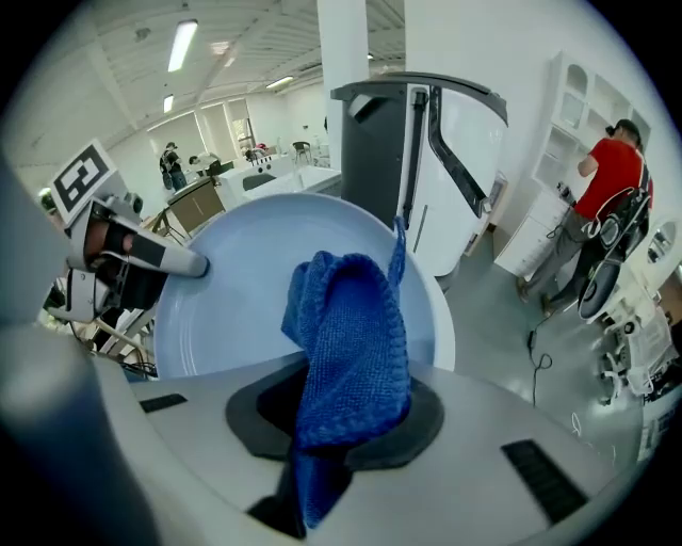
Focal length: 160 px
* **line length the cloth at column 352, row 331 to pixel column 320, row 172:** 139cm
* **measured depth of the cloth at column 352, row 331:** 7cm
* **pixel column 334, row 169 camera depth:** 119cm
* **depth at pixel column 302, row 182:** 93cm
